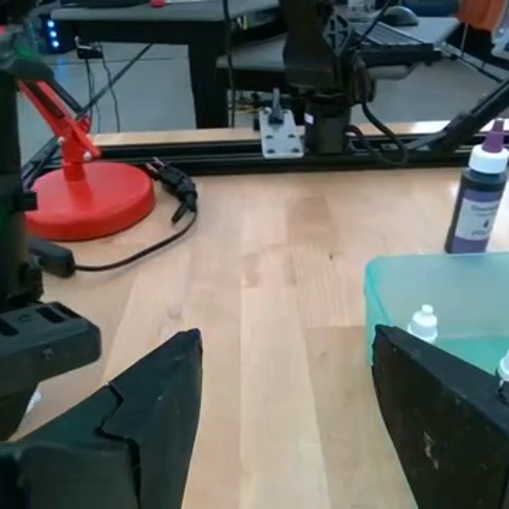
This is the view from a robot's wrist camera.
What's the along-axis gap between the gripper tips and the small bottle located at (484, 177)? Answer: roughly 26.5 centimeters
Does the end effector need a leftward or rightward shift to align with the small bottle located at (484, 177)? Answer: right
